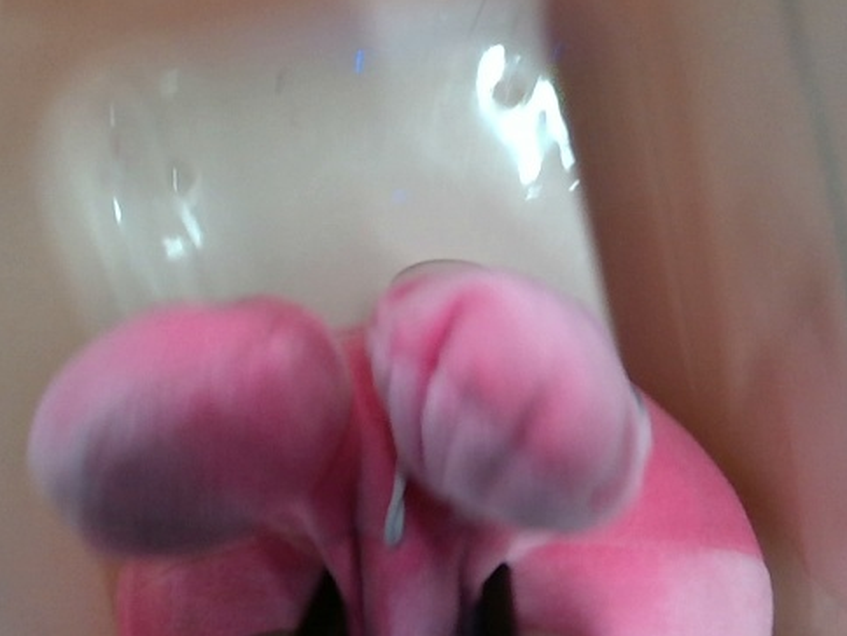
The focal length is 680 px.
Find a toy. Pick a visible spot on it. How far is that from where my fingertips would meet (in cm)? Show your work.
Where the fingertips would meet: pixel (421, 606), depth ≈ 16.4 cm
Toy: pixel (478, 412), depth ≈ 16.0 cm
Ahead = object depth - fingertip depth = 16.0 - 16.4 = -0.4 cm
Right of the fingertips ≈ 1.4 cm
Down from the fingertips ≈ -4.7 cm
Total distance = √(ahead² + right² + down²) = √((-0.4)² + 1.4² + (-4.7)²) = 4.9 cm
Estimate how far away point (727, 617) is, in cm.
17.4
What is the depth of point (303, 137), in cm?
22.3
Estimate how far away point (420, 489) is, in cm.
16.0
